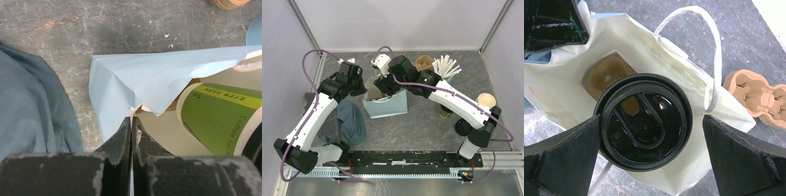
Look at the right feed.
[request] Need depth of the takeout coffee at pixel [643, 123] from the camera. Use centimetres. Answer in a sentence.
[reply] Relative to the camera, the takeout coffee at pixel [643, 123] sits at a depth of 15.1 cm.
